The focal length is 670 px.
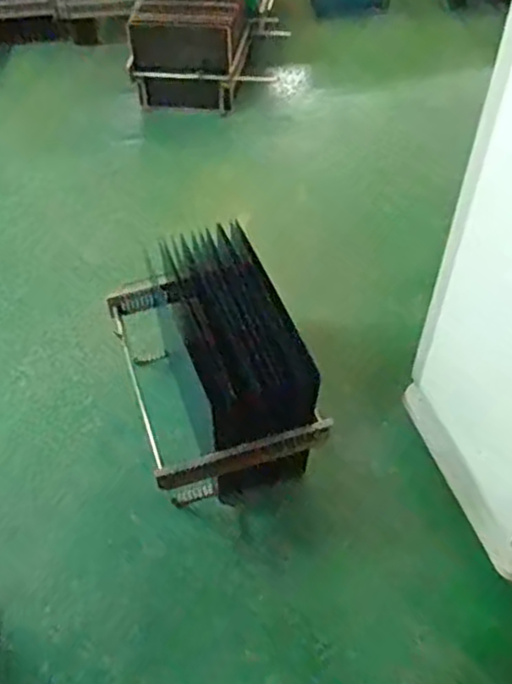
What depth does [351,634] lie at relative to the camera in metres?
1.60

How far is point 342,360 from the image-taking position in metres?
2.20

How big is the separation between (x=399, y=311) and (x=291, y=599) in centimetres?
105.4

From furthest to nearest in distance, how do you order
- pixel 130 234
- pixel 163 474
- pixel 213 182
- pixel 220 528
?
pixel 213 182
pixel 130 234
pixel 220 528
pixel 163 474

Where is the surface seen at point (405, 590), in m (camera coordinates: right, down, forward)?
(0.412, 0.688, 1.856)

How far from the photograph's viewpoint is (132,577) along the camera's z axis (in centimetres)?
164.3

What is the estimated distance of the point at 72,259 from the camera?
2327mm

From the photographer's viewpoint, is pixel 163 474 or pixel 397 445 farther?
pixel 397 445

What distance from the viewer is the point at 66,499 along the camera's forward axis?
178.2 cm

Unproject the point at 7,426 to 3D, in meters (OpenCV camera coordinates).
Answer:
(-0.728, 0.246, 1.915)

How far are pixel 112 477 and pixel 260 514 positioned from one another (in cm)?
41.8

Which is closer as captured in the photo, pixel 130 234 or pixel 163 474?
pixel 163 474

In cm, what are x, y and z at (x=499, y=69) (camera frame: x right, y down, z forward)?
(44.4, -49.7, 128.1)

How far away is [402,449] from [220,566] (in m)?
0.61

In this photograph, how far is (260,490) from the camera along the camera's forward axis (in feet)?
5.78

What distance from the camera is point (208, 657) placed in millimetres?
1523

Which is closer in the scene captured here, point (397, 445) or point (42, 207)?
point (397, 445)

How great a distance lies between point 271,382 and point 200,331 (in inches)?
10.32

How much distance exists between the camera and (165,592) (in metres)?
1.62

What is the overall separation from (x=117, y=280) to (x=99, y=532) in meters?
0.89

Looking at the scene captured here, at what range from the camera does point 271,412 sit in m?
1.67

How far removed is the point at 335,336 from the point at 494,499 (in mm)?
742

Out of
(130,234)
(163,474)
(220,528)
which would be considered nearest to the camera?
(163,474)
